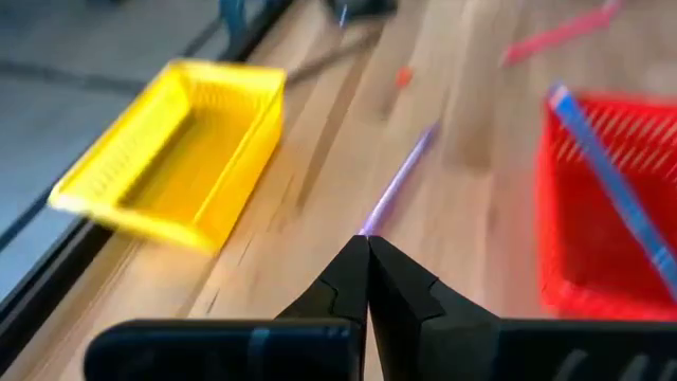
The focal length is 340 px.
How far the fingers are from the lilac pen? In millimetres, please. ~140 millimeters
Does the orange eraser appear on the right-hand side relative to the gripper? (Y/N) Y
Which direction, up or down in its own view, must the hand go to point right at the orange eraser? up
